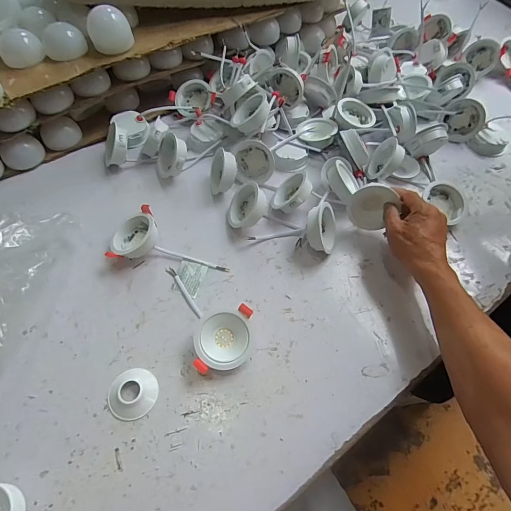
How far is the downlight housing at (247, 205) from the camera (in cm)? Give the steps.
Opposite edges: (247, 182), (247, 228)
Real size ~ 6.9 cm
Apparent size = 228 - 182 = 46 px
Focal length ~ 350 px
Depth = focal length * real size / apparent size = 350 * 6.9 / 46 = 52.5 cm
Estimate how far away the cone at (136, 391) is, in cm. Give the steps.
Opposite edges: (133, 368), (133, 421)
Real size ~ 6.2 cm
Apparent size = 421 - 368 = 53 px
Depth = focal length * real size / apparent size = 350 * 6.2 / 53 = 40.9 cm
